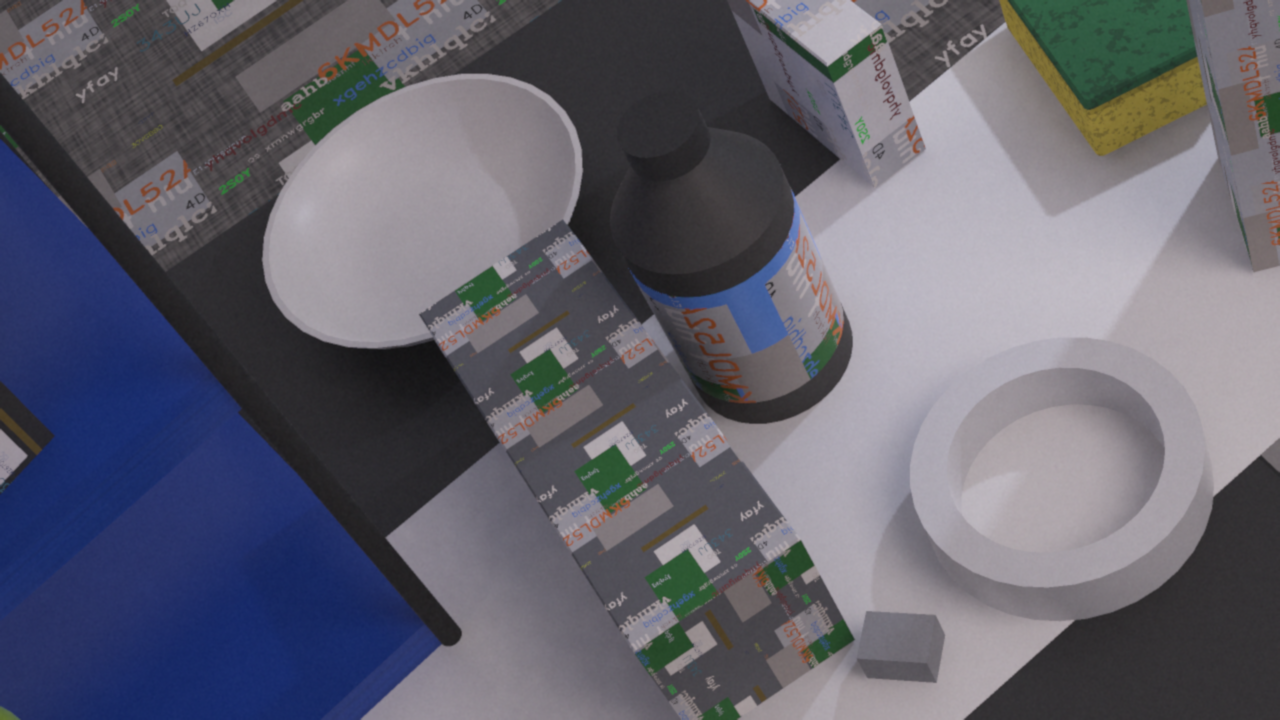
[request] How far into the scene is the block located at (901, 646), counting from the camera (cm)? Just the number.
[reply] 74.7
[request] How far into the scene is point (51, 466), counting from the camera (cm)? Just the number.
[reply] 69.7
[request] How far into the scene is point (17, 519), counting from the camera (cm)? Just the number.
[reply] 68.8
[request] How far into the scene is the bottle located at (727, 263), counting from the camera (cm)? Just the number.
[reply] 76.4
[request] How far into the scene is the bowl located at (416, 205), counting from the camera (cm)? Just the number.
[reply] 96.7
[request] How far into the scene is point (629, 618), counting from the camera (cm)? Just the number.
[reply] 72.1
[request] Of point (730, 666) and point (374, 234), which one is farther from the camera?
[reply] point (374, 234)
